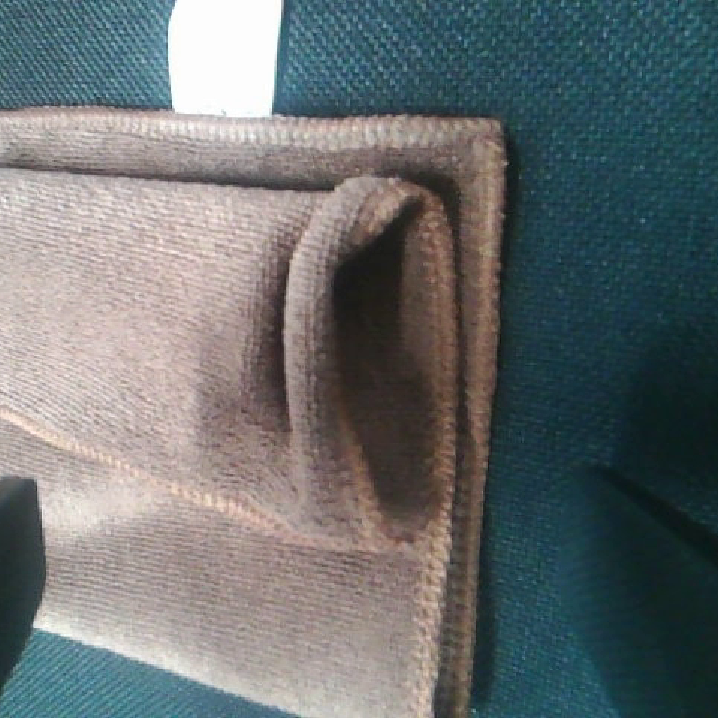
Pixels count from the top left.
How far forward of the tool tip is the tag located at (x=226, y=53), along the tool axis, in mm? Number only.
59
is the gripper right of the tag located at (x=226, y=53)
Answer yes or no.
Yes.
